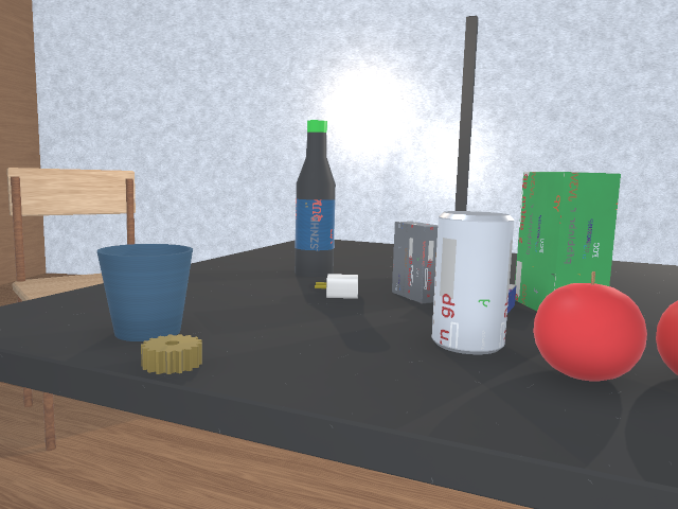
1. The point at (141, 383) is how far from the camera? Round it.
The camera is 40cm from the point at (141, 383).
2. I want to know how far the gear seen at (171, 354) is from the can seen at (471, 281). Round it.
I'd say 25cm.
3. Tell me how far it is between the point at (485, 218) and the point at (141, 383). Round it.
It comes to 30cm.
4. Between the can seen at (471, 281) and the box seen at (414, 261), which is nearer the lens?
Pretty sure it's the can.
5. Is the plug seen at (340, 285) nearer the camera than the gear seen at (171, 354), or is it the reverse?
The nearer one is the gear.
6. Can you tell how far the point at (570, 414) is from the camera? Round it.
It's 36cm away.
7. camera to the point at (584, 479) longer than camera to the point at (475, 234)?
no
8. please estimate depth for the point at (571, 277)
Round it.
60cm or so.
